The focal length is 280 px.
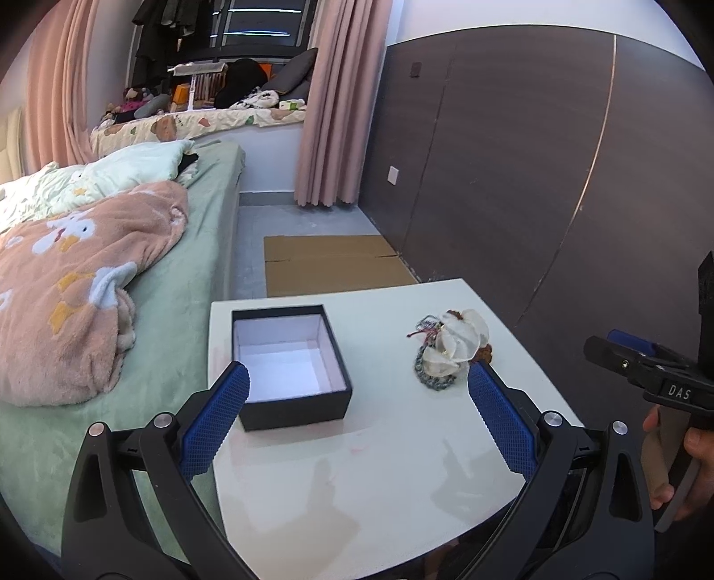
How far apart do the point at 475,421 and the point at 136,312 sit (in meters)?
0.483

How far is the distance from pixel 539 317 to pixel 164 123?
82.28 inches

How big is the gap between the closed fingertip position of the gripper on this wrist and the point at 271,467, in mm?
171

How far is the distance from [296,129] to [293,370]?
65.12 inches

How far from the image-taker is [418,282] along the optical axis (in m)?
1.293

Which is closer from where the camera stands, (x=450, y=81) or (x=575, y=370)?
(x=575, y=370)

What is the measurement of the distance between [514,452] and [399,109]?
5.314 ft

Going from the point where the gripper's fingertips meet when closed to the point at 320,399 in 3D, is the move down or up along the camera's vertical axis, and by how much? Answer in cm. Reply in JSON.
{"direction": "down", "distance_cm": 6.3}

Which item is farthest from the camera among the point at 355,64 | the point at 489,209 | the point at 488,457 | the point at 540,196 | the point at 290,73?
the point at 290,73

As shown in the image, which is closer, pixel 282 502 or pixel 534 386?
pixel 282 502

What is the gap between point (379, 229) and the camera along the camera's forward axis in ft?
5.414

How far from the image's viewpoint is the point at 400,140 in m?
1.324

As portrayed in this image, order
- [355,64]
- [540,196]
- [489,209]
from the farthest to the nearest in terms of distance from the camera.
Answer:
[355,64] > [489,209] > [540,196]

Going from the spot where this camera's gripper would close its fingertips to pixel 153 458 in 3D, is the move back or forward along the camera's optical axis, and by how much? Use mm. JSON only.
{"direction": "back", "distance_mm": 86}

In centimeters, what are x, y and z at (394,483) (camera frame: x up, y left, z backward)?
(-18.8, -3.5, -21.0)

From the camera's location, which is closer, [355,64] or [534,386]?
[534,386]

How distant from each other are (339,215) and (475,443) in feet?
5.548

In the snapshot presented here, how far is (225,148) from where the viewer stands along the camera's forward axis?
1176mm

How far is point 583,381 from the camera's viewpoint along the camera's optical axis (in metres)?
0.515

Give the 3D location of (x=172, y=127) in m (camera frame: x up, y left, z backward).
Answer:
(0.972, 1.136, -1.181)

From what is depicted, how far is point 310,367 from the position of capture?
0.307 m

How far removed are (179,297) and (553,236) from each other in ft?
2.871

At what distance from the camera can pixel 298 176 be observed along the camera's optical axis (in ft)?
5.203

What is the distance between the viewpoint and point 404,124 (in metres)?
1.268

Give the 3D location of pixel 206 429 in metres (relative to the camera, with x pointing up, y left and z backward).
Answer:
(-0.045, 0.047, -0.067)

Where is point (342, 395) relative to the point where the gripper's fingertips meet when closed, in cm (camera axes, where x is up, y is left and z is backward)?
(-6.1, 1.3, -9.8)

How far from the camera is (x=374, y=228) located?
5.600 feet
